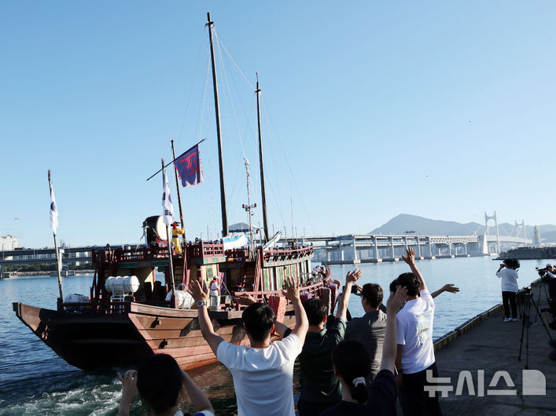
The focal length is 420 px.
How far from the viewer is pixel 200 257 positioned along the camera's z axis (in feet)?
57.0

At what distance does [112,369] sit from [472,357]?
12602mm

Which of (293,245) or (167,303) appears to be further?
(293,245)

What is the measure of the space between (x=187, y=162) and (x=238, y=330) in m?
8.74

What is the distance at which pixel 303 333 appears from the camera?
3.84m

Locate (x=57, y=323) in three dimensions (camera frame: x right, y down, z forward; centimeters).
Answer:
(-758, 398, 1440)

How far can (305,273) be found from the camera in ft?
86.8

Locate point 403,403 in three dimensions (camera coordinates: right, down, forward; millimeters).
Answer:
(1465, 2292, 4927)

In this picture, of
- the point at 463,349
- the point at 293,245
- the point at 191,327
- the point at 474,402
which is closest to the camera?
the point at 474,402

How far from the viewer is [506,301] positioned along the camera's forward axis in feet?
47.2

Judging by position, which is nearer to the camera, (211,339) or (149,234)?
(211,339)

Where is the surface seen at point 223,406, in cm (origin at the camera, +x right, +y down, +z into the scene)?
(-160, 586, 1233)

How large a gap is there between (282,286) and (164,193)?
8762 mm

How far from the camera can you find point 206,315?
3.74 meters

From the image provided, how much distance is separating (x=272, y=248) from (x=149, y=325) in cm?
1236

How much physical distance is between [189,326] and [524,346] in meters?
10.4

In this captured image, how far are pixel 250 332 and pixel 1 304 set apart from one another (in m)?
60.6

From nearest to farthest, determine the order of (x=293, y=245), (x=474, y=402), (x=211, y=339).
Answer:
(x=211, y=339)
(x=474, y=402)
(x=293, y=245)

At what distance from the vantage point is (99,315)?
46.2 ft

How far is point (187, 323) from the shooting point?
14824 mm

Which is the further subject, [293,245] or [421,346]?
[293,245]

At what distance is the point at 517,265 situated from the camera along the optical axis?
13149mm

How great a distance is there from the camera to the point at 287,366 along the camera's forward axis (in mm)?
3543
